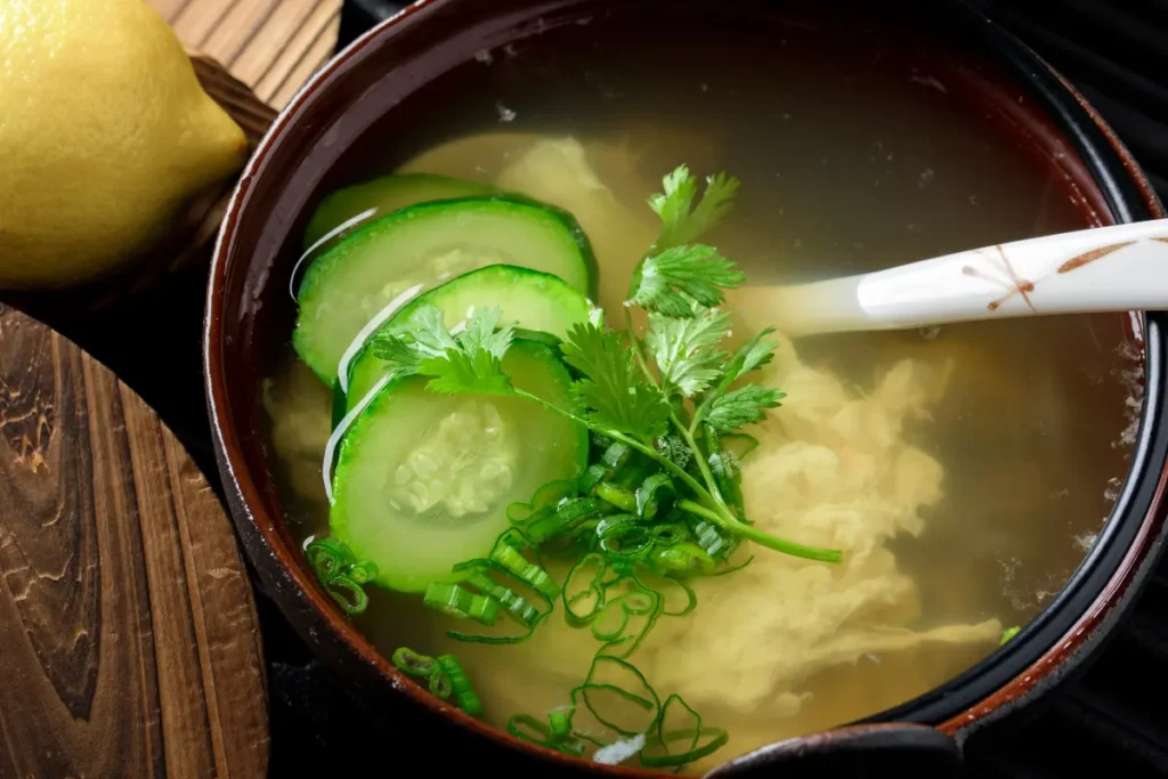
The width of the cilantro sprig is 6.6cm.
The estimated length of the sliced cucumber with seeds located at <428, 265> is 5.3cm.
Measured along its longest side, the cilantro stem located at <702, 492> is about 6.3cm.
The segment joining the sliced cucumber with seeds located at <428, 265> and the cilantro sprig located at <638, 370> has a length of 4.5cm.
